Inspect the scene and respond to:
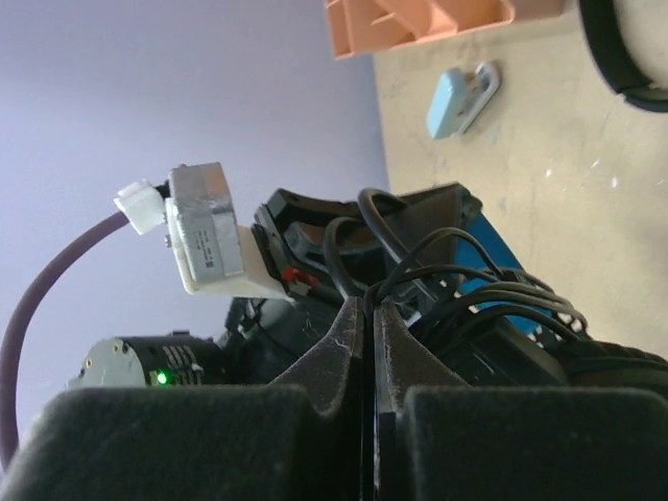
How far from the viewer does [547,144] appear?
1.223ft

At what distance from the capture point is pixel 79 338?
31.90 inches

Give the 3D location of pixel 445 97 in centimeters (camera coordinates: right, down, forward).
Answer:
(10.7, -14.7, 42.9)

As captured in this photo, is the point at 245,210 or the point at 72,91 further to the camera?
the point at 245,210

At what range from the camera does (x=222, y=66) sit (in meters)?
0.72

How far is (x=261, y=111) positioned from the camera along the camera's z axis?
0.76m

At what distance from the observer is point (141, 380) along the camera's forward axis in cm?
21.4

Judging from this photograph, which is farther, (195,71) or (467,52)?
(195,71)

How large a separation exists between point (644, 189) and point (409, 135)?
398 millimetres

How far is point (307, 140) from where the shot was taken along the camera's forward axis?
31.20 inches

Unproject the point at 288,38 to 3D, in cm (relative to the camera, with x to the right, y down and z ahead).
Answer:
(-7.1, -33.8, 73.3)

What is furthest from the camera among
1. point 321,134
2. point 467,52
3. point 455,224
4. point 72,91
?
point 321,134

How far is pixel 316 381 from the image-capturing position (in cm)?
8.0

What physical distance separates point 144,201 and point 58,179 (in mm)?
601

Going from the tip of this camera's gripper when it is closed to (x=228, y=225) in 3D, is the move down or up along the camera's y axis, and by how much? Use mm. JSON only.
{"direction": "up", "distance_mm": 28}

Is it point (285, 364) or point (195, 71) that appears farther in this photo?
point (195, 71)

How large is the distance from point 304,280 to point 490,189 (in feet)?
1.04

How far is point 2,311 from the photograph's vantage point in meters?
0.76

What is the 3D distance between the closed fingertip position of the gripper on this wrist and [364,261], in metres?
0.10

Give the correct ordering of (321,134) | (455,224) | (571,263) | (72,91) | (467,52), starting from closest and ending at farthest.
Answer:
1. (455,224)
2. (571,263)
3. (467,52)
4. (72,91)
5. (321,134)

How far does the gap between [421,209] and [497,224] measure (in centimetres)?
24.9

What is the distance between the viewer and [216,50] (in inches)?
28.16

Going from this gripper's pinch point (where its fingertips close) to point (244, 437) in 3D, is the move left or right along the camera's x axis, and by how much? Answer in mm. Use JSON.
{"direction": "left", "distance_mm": 18}

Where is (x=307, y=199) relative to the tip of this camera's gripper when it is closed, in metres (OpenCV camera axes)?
(-0.027, -0.047, 0.120)

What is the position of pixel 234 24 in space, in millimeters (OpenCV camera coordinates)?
(-150, -345, 709)

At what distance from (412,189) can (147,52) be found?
44.2cm

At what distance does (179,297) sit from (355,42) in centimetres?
53.6
